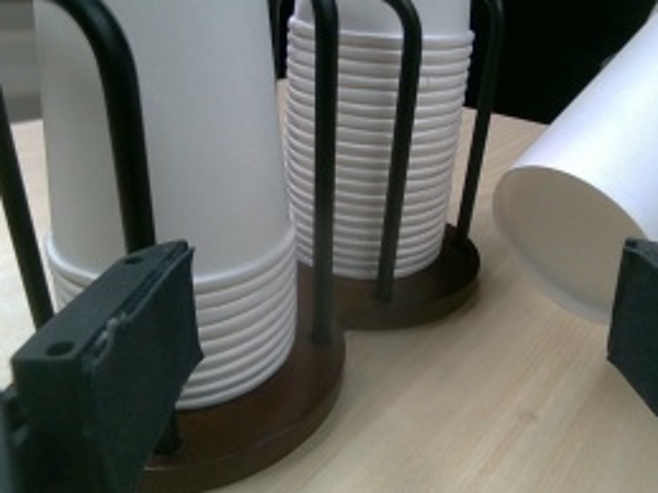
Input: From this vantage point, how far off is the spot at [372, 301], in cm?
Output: 22.4 cm from the camera.
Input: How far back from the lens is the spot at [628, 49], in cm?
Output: Around 15.9 cm.
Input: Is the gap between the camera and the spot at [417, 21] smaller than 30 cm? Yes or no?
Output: yes
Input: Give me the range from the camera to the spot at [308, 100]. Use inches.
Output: About 8.4 in.
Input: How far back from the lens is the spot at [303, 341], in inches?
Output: The depth is 7.8 in.
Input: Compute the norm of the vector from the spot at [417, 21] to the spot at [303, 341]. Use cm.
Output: It's about 11.4 cm.
